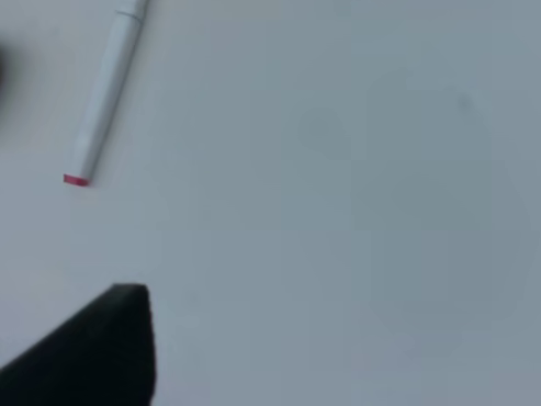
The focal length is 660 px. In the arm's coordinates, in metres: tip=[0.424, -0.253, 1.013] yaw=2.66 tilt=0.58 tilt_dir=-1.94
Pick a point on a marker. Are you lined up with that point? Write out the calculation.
Marker: pixel (108, 77)
Going straight down, the gripper lands at: (393, 280)
Gap right in the image ≈ -0.183 m
Gap up in the image ≈ 0.132 m
Image right, in the arm's axes = (cos(yaw), sin(yaw)) = (cos(2.66), sin(2.66)) = (-0.886, 0.463)
Image up, in the arm's axes = (-sin(yaw), cos(yaw)) = (-0.463, -0.886)
Move = gap right × image right + gap up × image up = -0.183 × (-0.886, 0.463) + 0.132 × (-0.463, -0.886) = (0.101, -0.202) m
Target = tip + move = (0.424, -0.253) + (0.101, -0.202) = (0.525, -0.455) m
Length of the move = √(0.101² + (-0.202)²) = 0.226 m
Lined up (within 0.02 m)? 0.226 ≥ 0.02, so no
